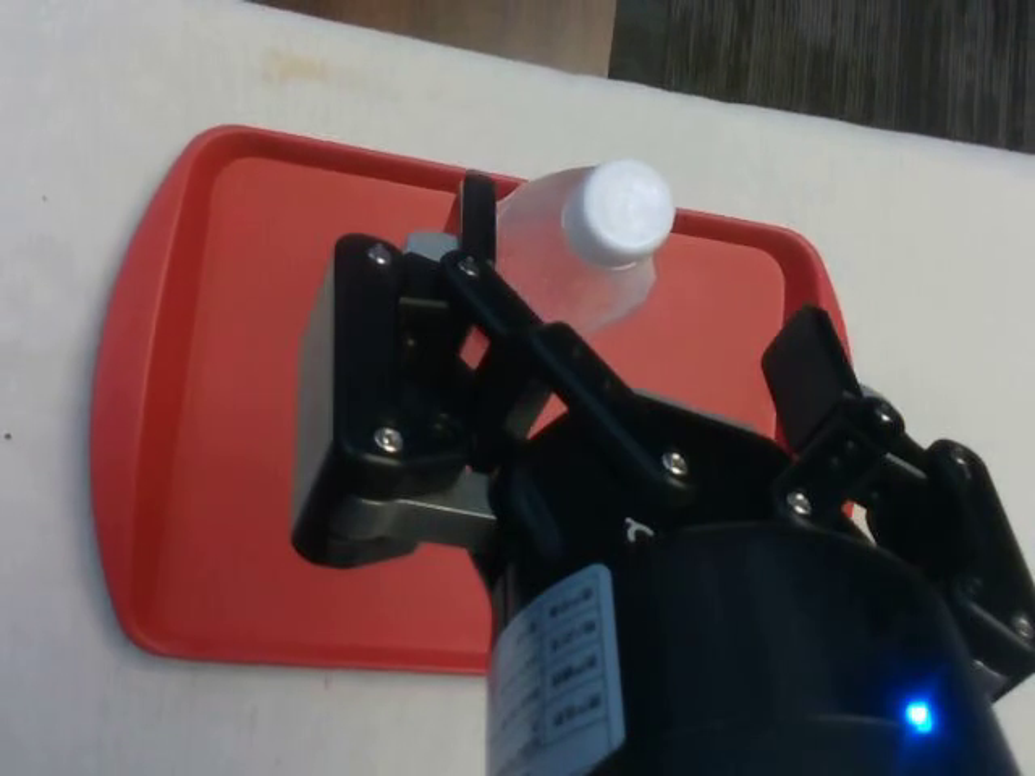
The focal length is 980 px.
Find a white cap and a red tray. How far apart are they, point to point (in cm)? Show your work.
White cap: pixel (620, 214), depth ≈ 30.9 cm
Red tray: pixel (191, 435), depth ≈ 48.3 cm
Difference in the image plane ≈ 20.6 cm
Depth difference = 48.3 − 30.9 = 17.4 cm
Total distance = √(difference in the image plane² + depth difference²) = √(20.6² + 17.4²) = 27.0 cm
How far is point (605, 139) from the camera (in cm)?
55.8
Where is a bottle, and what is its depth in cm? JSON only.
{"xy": [579, 233], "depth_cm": 31.2}
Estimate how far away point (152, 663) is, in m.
0.469
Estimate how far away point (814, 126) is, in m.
0.595
